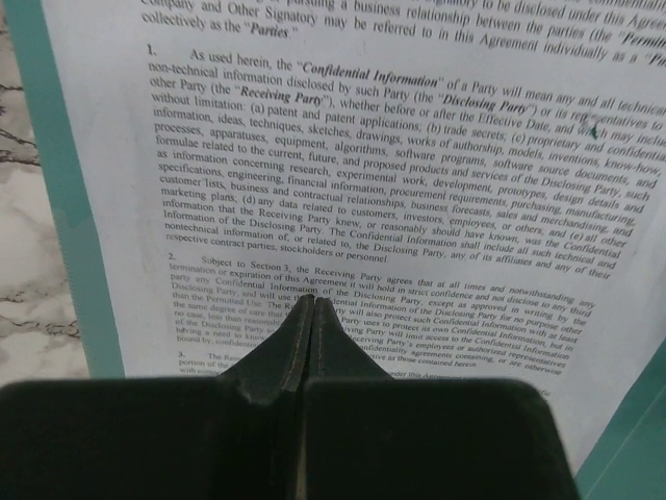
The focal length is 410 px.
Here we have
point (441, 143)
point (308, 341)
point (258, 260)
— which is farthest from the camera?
point (258, 260)

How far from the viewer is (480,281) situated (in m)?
0.152

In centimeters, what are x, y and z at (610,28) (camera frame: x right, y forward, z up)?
(7.7, 11.3, 6.4)

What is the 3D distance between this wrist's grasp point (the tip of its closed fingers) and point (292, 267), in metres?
0.017

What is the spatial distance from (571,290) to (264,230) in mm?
117

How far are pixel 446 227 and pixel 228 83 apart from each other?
8.5 centimetres

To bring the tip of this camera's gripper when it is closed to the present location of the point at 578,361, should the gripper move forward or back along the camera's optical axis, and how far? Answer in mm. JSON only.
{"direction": "forward", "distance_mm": 19}

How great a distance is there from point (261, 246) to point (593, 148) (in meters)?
0.115

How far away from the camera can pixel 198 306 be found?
16.1 cm

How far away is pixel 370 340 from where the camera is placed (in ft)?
0.549

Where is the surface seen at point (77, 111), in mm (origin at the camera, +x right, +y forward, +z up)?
(-81, 126, 45)

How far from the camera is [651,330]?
160 mm

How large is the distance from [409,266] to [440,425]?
12.0 centimetres

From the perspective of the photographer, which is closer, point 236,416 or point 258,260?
point 236,416

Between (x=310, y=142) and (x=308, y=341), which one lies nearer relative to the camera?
(x=308, y=341)

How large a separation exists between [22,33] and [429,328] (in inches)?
6.49

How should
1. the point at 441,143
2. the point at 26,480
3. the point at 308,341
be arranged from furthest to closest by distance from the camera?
the point at 441,143, the point at 308,341, the point at 26,480

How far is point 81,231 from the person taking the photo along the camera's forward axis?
0.146 metres

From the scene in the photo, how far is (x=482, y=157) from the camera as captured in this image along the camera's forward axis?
0.130 m

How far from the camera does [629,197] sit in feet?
0.445

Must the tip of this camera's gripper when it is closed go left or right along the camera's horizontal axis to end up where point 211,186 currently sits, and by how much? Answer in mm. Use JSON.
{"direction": "left", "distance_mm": 35}

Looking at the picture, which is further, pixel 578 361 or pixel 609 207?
pixel 578 361

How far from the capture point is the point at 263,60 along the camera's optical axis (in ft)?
0.387

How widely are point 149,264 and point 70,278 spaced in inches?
1.33

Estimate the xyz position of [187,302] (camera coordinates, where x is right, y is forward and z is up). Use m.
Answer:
(-0.058, 0.160, -0.019)

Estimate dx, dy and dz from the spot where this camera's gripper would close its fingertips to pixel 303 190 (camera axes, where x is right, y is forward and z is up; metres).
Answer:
(-0.004, -0.013, 0.040)

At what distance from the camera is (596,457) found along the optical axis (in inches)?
7.83
